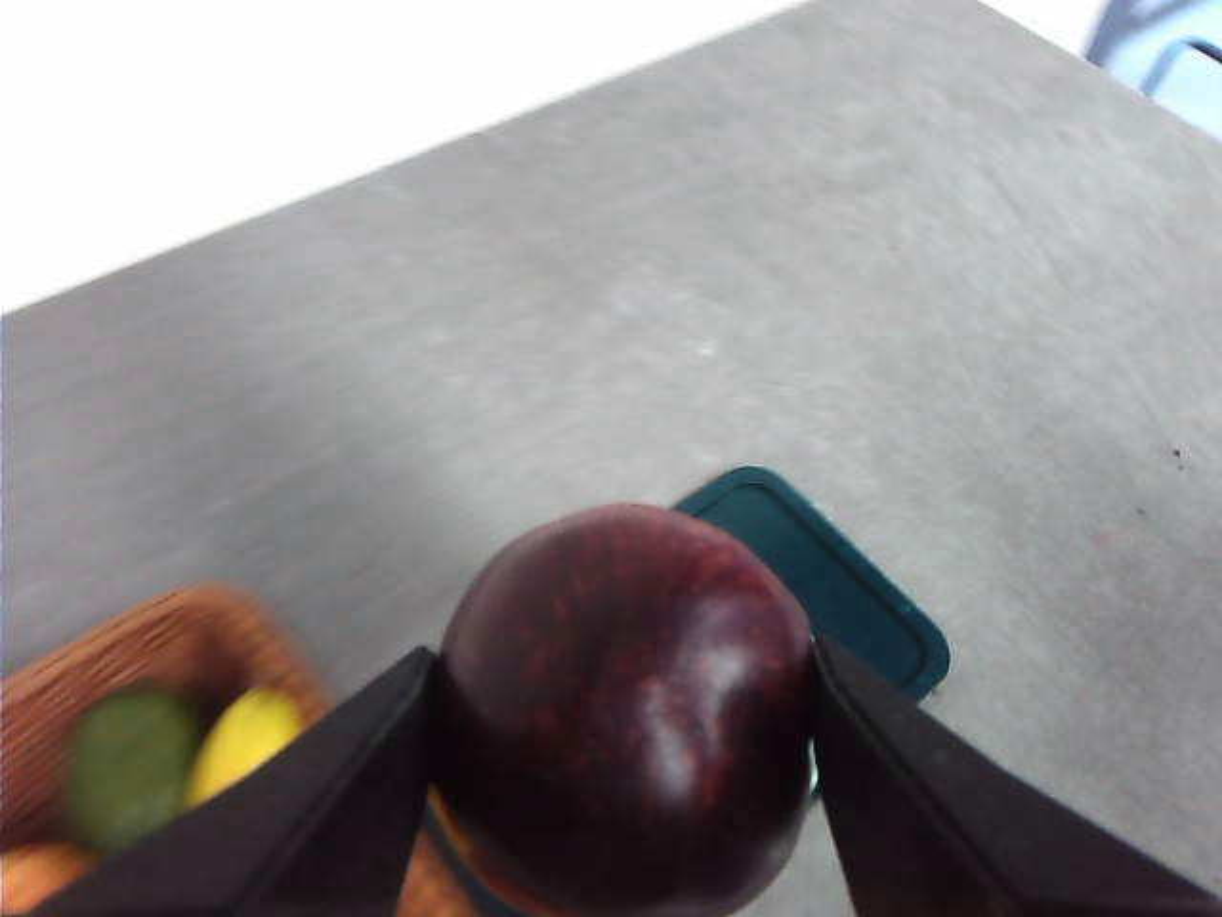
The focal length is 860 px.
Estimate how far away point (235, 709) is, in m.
0.35
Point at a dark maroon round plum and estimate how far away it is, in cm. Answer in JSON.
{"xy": [625, 696], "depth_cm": 9.9}
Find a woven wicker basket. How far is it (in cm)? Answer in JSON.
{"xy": [205, 640], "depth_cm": 38.4}
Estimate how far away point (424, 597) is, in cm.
46.5
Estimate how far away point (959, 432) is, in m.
0.57
